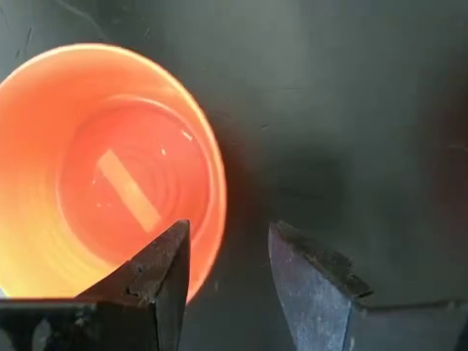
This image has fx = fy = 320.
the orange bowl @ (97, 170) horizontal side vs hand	left
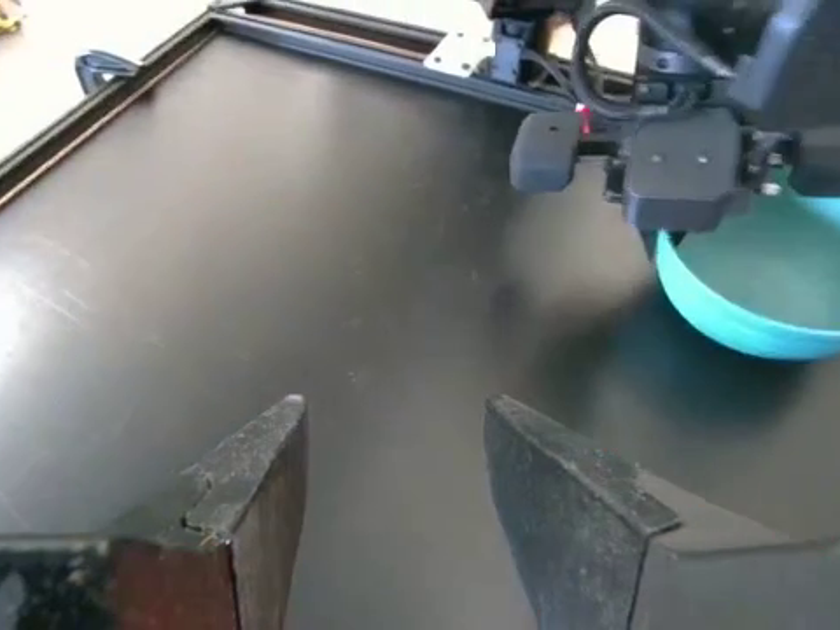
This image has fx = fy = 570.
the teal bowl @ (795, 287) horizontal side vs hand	right
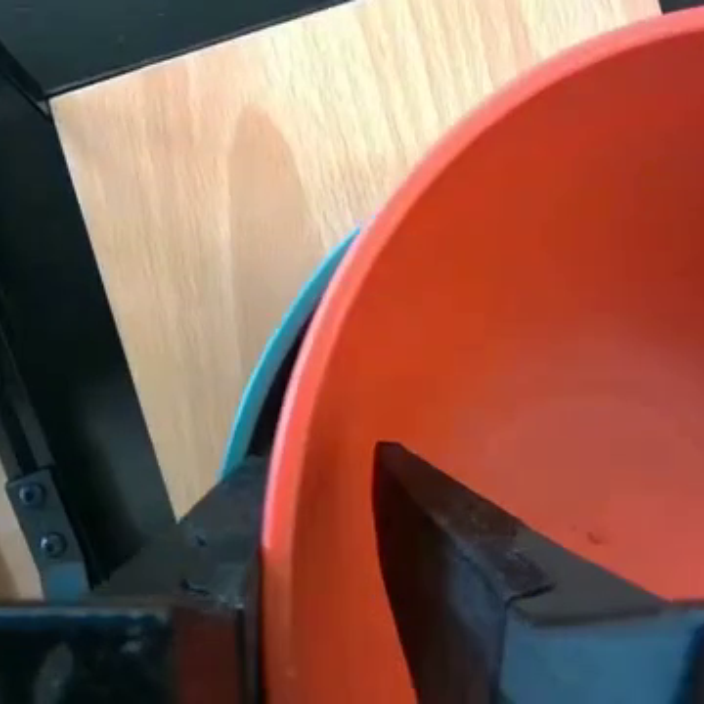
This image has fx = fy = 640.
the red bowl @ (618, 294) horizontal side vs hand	right
